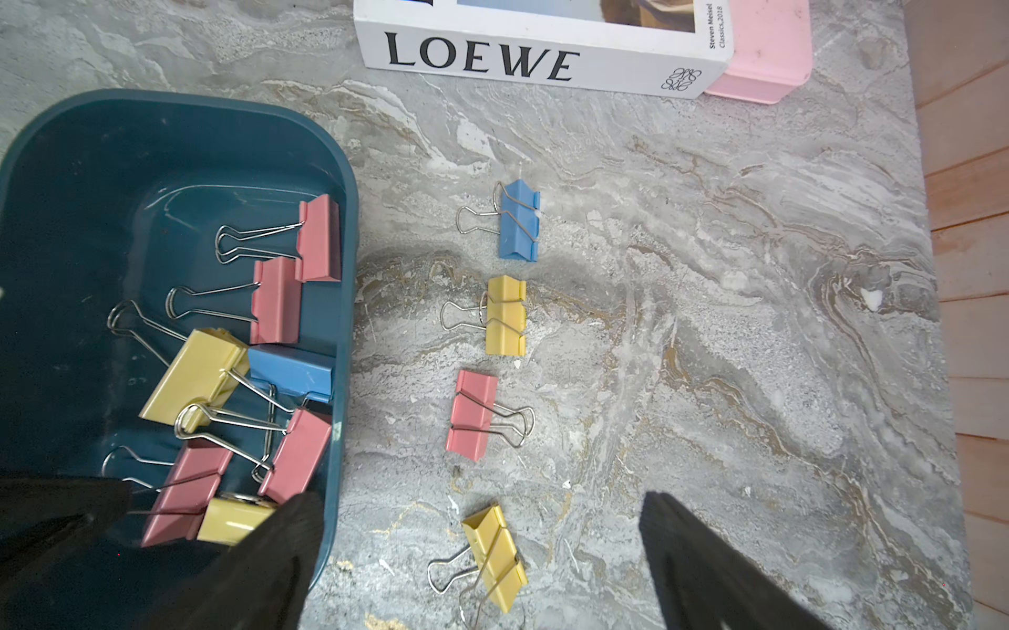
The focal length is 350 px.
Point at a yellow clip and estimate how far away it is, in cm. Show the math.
Position in the image: (493, 556)
Edges: (477, 567), (518, 552)
Span in the image = √((518 - 477)² + (567 - 552)²) = 44 px
Actual span ≈ 3.0 cm
Distance = focal length × actual span / span in the image = 350 × 3.0 / 44 = 23.9 cm
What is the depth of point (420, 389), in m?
0.25
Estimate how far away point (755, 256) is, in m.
0.29
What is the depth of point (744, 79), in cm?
28.2
